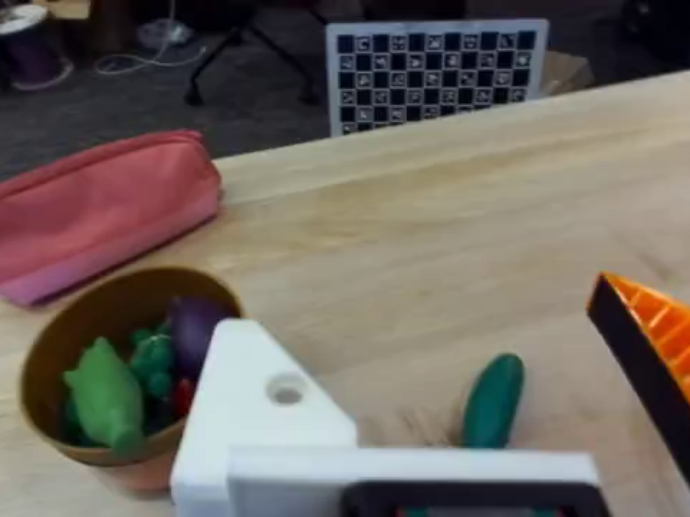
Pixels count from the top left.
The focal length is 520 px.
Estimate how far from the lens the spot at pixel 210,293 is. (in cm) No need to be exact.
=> 38 centimetres.
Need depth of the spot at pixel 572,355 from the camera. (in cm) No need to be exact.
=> 42 centimetres.
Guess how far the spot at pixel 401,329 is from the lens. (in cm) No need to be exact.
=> 45 centimetres.
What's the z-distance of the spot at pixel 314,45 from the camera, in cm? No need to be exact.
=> 279 centimetres.
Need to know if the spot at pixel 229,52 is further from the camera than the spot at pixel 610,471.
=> Yes.
